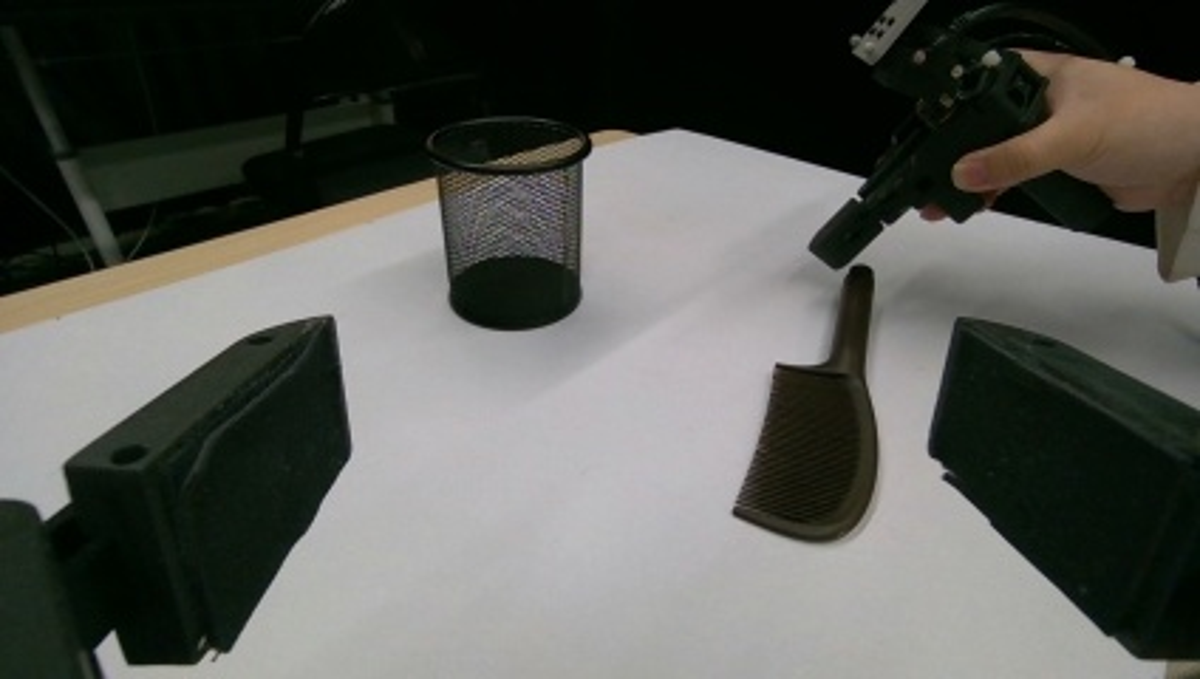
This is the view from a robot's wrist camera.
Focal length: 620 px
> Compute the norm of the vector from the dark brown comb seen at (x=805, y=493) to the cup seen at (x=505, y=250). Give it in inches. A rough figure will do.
Looks like 8 in.
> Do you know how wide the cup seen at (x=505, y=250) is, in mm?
Around 74 mm, I'd say.
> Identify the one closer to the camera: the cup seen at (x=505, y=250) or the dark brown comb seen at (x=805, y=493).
The nearer one is the dark brown comb.
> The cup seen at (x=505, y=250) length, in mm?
Roughly 127 mm.
